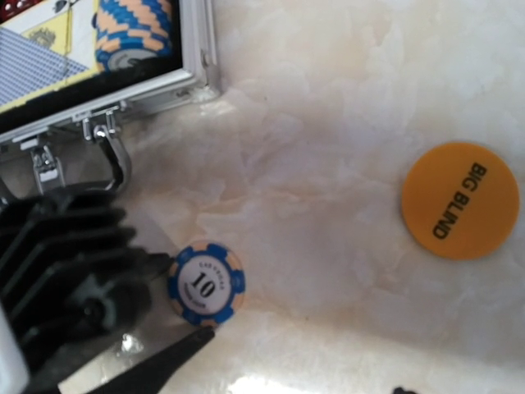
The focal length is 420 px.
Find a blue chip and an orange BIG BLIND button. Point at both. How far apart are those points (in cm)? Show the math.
Blue chip: pixel (207, 282), depth ≈ 19.6 cm
Orange BIG BLIND button: pixel (460, 200), depth ≈ 16.0 cm
Offset across the image ≈ 11.4 cm
Depth offset = 19.6 - 16.0 = 3.6 cm
Total distance = sqrt(offset across the image^2 + depth offset^2) = sqrt(11.4^2 + 3.6^2) = 12.0 cm
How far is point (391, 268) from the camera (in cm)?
17.0
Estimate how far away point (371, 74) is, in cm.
18.1
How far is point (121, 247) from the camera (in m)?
0.08
